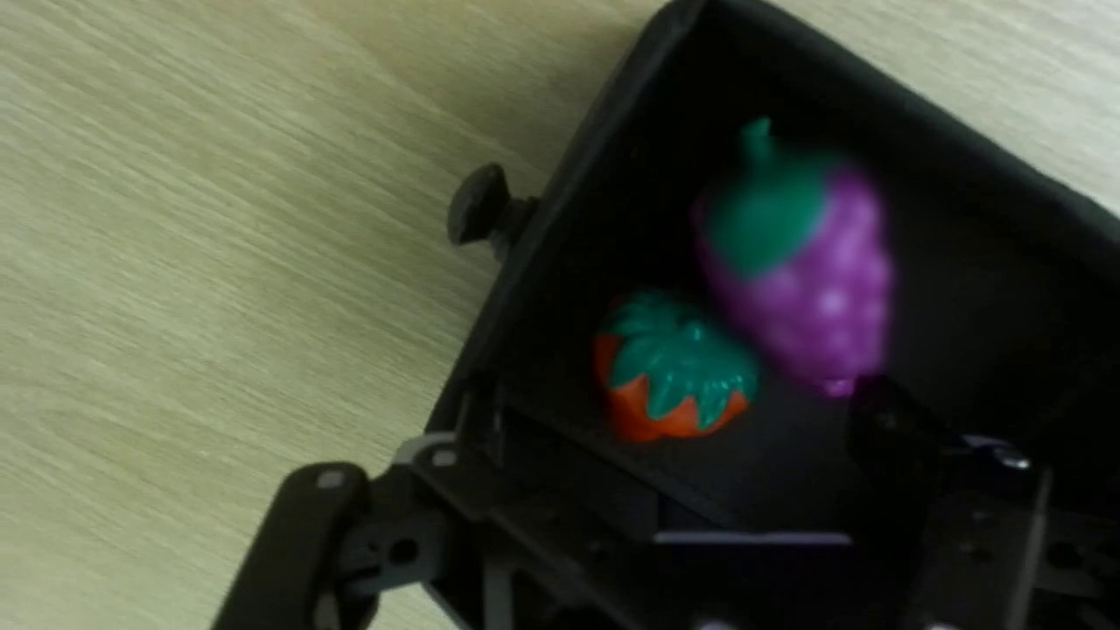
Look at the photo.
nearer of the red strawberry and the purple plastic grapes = the purple plastic grapes
